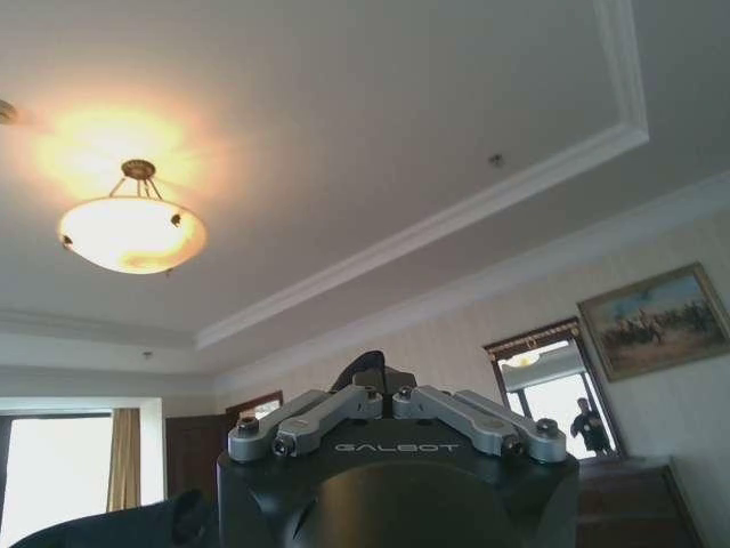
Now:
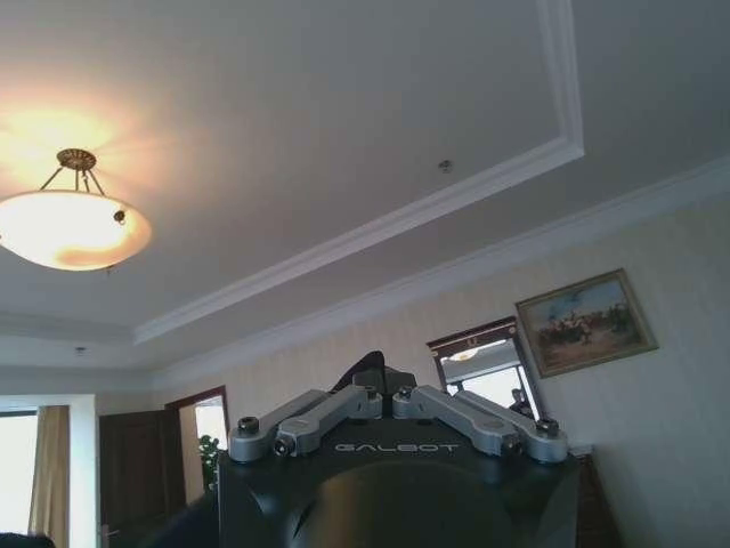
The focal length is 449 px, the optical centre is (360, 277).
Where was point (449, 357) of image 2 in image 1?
[508, 362]
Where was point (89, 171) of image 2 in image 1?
[149, 180]
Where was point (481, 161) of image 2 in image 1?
[535, 153]
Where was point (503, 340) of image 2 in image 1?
[565, 342]
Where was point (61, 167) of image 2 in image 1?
[124, 177]
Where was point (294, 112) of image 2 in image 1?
[340, 112]
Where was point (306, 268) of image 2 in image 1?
[357, 271]
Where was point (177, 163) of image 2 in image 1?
[229, 169]
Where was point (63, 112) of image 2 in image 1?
[125, 124]
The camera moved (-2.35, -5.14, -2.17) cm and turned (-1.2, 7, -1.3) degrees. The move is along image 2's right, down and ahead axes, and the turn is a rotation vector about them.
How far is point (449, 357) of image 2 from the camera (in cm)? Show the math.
In image 1: (508, 362)
Lens distortion: small
Without the rotation = (508, 362) rotated by (1.2, -7, 1.3) degrees = (447, 352)
Disparity in y = 352 − 357 = -5 px, too small to triangulate
Depth ≈ 353.3 cm
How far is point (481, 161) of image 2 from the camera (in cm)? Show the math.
In image 1: (535, 153)
Lens distortion: small
Without the rotation = (535, 153) rotated by (1.2, -7, 1.3) degrees = (478, 151)
Disparity in y = 151 − 161 = -10 px
Pixels from centre = 151 − 277 = -126 px
Depth = (focal length × move down − pixels from centre × move ahead) / disparity = (449 × (-5.14) − (-126) × (-2.17)) / (-10) = (-2307.86 − 273.42) / (-10) = -2581.28 / (-10) = 258.1 cm
